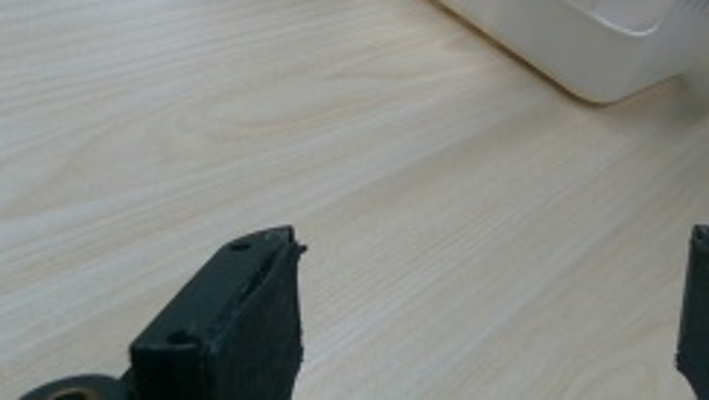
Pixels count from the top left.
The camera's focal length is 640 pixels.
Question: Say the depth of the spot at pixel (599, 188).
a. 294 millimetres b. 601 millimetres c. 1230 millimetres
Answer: a

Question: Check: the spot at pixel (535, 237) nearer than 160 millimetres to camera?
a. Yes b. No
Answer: b

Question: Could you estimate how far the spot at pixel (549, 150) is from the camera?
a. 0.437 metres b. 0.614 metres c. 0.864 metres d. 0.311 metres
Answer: d

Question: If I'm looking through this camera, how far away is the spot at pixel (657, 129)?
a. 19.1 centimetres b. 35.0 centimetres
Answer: b

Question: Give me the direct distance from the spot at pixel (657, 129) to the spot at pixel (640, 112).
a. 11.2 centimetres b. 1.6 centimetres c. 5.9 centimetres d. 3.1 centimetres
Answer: b

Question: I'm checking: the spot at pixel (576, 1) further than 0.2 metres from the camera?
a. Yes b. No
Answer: a

